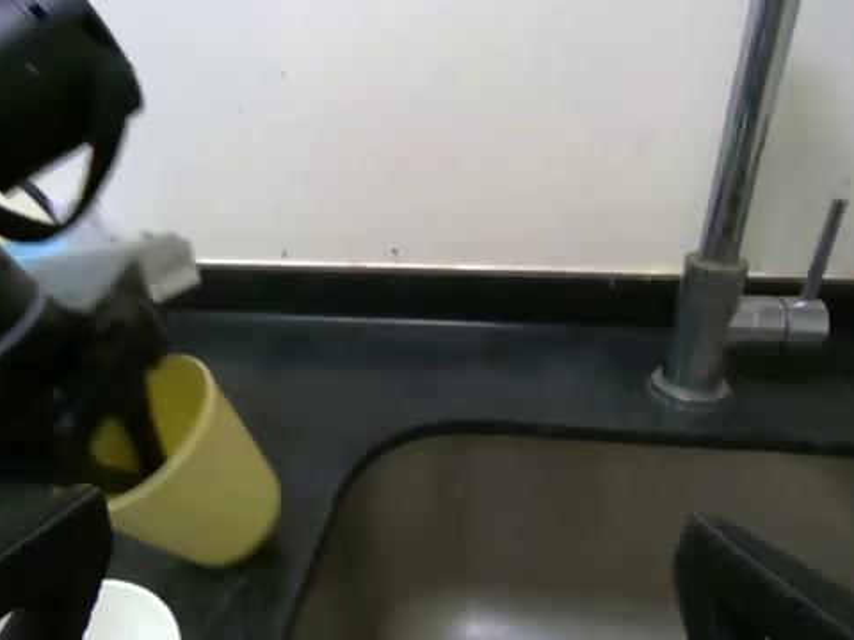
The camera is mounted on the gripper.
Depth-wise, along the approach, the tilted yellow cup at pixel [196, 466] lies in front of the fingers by 11.4 cm.
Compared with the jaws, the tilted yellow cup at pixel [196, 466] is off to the left.
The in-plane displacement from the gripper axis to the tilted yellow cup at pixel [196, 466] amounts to 8.5 cm to the left and 9.5 cm down.
